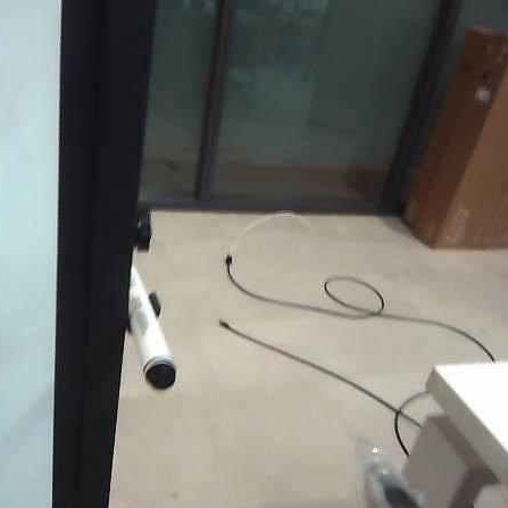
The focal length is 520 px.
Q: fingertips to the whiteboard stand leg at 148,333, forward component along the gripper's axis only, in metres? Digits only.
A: 0.147
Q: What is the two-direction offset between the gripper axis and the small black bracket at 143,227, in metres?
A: left 0.033 and down 0.039
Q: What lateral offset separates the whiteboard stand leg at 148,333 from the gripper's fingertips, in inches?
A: left 1.2
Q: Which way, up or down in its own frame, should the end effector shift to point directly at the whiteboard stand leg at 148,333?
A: down
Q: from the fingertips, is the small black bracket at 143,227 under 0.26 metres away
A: Yep.
